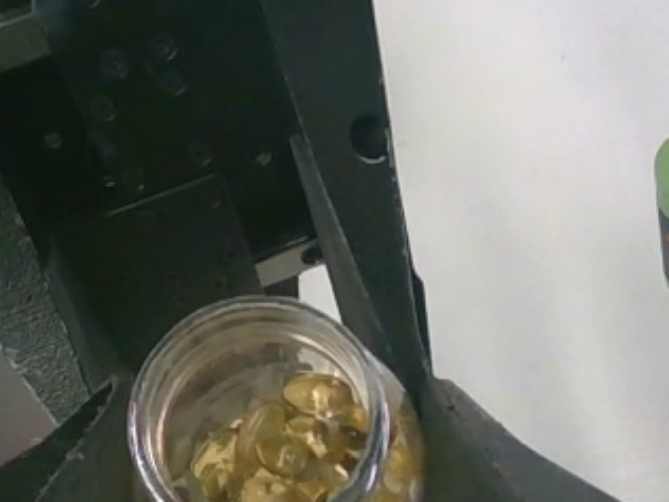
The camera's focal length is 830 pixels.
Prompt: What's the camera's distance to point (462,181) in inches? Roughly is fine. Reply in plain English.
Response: Maybe 23 inches.

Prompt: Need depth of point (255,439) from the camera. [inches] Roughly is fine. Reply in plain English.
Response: That's 5 inches.

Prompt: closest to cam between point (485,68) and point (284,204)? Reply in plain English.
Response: Should be point (284,204).

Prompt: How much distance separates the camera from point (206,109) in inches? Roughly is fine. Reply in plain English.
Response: Its depth is about 7 inches.

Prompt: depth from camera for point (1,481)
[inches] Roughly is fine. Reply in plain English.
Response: Maybe 4 inches.

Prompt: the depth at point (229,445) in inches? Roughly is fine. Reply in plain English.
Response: It's 5 inches away.

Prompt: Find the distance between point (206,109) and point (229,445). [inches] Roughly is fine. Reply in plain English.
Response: Best guess: 3 inches.

